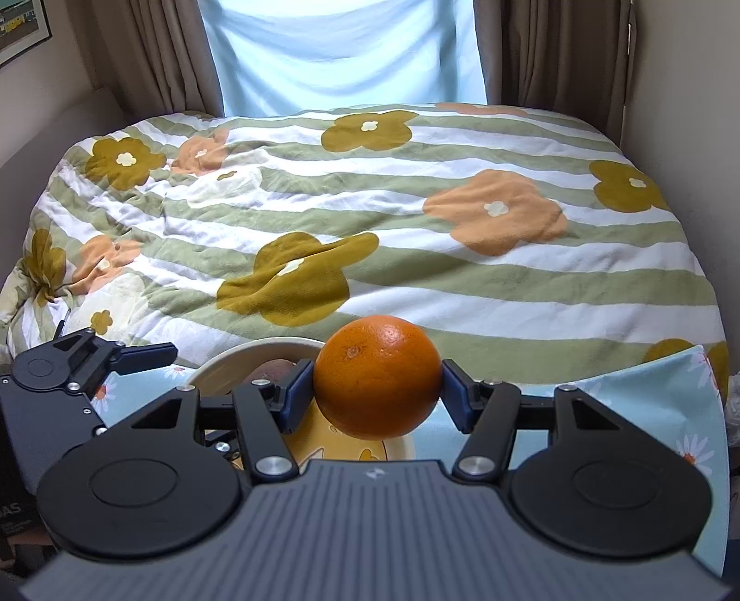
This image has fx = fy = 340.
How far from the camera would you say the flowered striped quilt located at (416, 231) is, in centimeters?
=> Around 60.2 cm.
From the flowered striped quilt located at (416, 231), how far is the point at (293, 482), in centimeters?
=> Around 57.2 cm.
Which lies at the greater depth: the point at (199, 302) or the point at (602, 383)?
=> The point at (199, 302).
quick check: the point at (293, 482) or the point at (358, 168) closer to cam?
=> The point at (293, 482).
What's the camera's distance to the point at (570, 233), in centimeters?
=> Around 56.8 cm.
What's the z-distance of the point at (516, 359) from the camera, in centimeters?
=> Around 43.8 cm.
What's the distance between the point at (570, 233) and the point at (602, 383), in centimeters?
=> Around 40.7 cm.
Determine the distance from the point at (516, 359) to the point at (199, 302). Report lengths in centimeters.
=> Around 54.5 cm.
